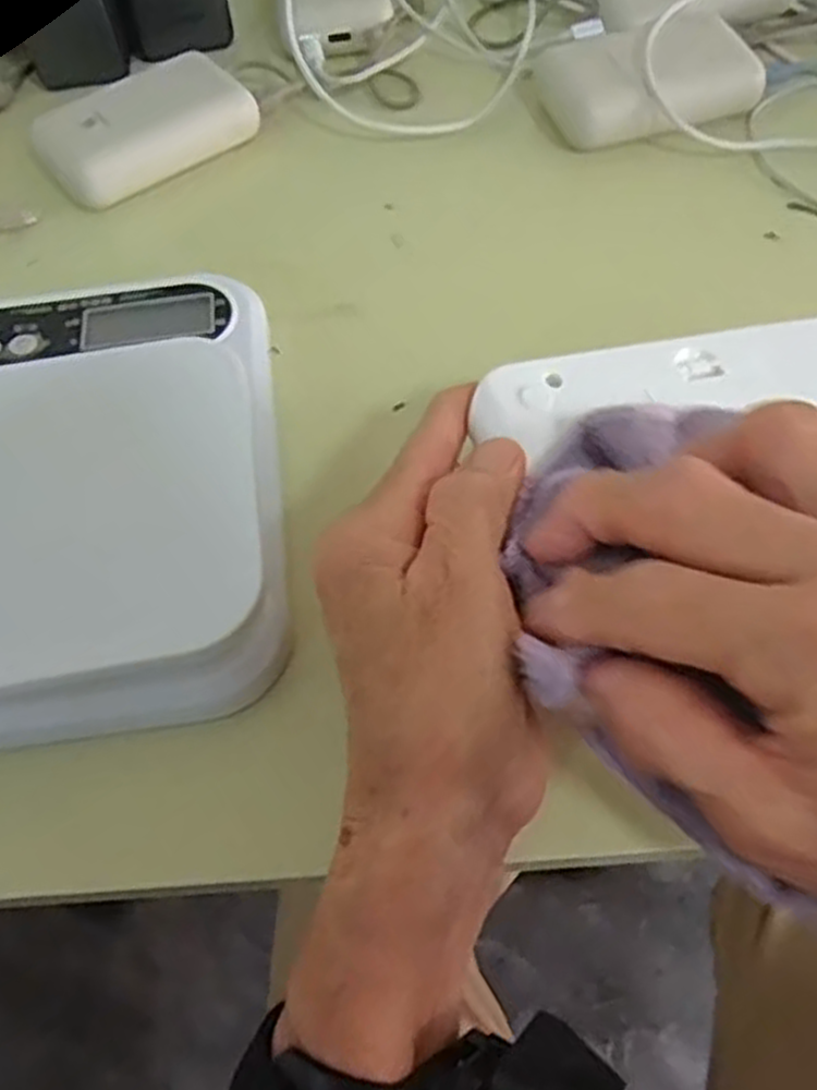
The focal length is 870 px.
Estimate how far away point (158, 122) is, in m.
0.41
